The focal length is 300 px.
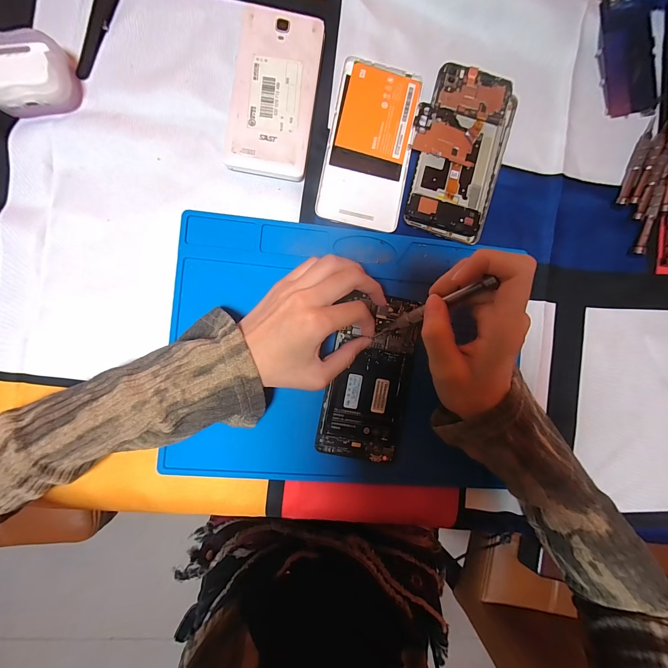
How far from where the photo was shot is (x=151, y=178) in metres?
0.27

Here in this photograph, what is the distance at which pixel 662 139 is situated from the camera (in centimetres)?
30.6

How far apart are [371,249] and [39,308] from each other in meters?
0.29

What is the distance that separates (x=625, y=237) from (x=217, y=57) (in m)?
0.42

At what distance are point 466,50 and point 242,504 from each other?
1.557 ft

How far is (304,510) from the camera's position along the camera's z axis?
0.27 metres

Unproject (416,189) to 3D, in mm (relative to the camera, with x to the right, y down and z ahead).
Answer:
(75, -132, 276)

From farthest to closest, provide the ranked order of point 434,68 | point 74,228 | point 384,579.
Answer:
point 384,579 → point 434,68 → point 74,228

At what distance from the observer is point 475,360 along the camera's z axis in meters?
0.19

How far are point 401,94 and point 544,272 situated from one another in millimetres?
216

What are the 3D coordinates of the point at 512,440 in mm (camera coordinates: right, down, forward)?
(131, 78, 222)

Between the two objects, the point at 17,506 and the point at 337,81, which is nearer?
the point at 17,506

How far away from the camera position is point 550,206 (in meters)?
0.29

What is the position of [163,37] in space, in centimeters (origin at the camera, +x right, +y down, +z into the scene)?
(-15.0, -26.1, 26.7)

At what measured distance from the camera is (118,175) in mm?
262

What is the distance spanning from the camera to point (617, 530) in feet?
0.80

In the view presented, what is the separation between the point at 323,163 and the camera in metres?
0.27

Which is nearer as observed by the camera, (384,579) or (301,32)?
(301,32)

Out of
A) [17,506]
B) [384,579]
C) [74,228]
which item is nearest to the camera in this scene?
[17,506]

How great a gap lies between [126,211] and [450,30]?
13.64 inches

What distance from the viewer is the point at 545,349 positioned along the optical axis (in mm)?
293

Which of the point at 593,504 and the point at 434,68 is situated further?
the point at 434,68

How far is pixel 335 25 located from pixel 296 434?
37.7 centimetres
